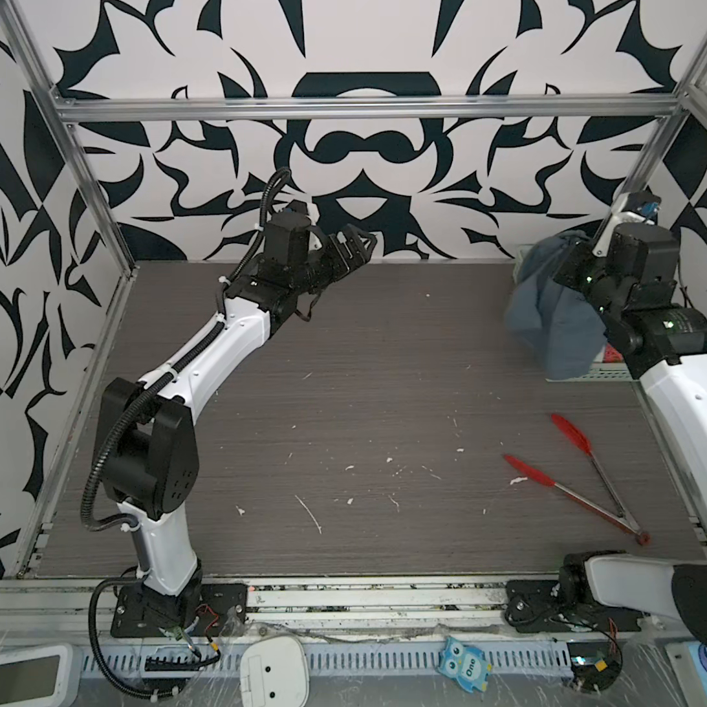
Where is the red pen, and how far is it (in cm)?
(575, 435), 92.7 cm
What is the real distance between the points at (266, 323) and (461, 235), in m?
0.756
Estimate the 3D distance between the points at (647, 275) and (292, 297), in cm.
42.2
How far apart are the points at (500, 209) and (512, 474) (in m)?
0.620
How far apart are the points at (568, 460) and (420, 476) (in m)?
0.276
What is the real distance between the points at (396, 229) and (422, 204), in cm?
8.9
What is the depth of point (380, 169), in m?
1.090
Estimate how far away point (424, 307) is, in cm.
116.3
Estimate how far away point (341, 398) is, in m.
0.995
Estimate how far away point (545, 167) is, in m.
1.080
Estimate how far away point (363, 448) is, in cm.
92.7
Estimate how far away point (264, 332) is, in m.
0.628
